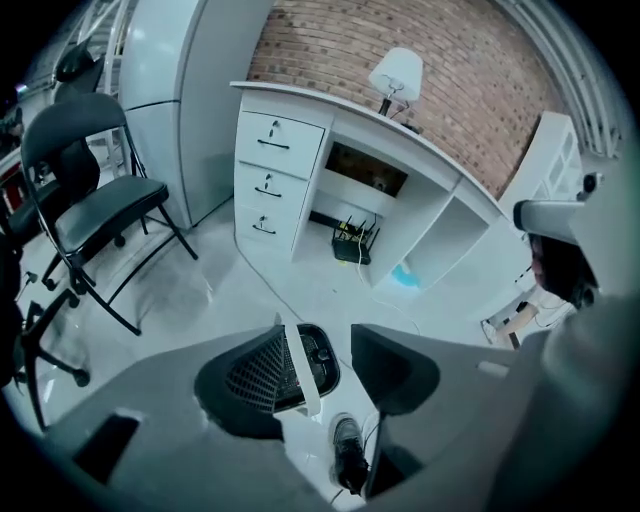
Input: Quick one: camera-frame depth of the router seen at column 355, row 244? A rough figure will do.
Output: 1082 mm
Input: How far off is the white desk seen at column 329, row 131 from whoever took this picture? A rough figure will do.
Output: 407 mm
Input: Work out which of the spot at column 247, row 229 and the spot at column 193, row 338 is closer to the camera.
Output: the spot at column 193, row 338
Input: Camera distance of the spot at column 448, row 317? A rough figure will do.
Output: 881 mm
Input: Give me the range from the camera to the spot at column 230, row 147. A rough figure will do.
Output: 797 mm
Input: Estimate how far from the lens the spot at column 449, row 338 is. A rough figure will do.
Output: 746 mm
